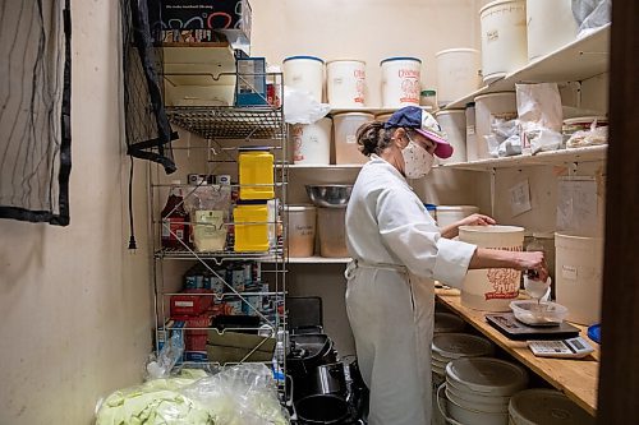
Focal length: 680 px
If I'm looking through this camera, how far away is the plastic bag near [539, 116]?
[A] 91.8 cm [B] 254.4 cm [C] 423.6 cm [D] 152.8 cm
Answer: B
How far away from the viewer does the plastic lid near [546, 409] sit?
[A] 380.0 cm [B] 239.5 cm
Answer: B
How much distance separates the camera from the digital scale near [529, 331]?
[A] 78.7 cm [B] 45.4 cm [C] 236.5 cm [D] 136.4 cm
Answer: C
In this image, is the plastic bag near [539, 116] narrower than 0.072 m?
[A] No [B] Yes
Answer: A
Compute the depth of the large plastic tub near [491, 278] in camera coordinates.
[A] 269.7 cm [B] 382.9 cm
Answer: A
